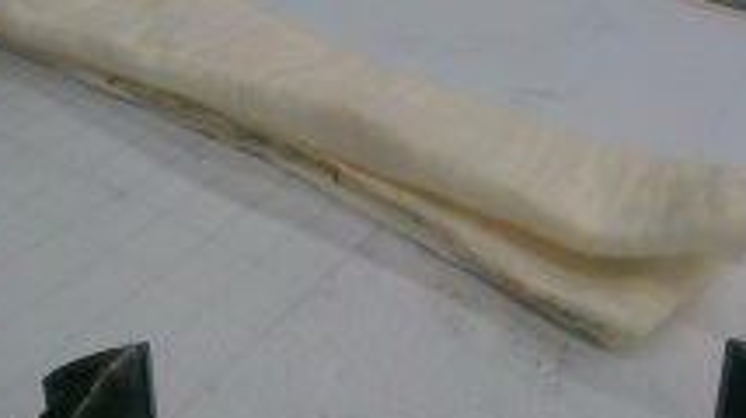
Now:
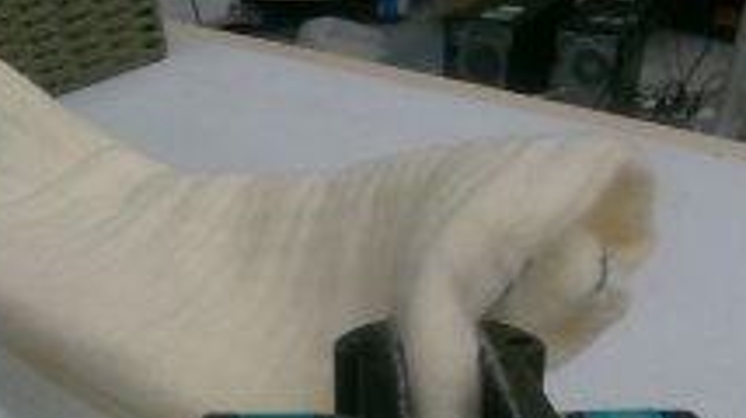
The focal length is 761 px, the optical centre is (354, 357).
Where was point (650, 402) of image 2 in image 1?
hidden
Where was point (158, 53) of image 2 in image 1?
out of view
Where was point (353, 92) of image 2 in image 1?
out of view
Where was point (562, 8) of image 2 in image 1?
out of view
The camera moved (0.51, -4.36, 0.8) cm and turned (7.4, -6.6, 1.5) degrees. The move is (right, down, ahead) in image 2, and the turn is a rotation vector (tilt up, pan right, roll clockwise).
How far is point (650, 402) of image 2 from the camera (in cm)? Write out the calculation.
Same point in image 1: hidden, so can't triangulate
Depth by eye ≈ 25.9 cm
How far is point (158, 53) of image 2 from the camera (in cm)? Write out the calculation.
Same point in image 1: out of view, so can't triangulate
Depth by eye ≈ 55.5 cm
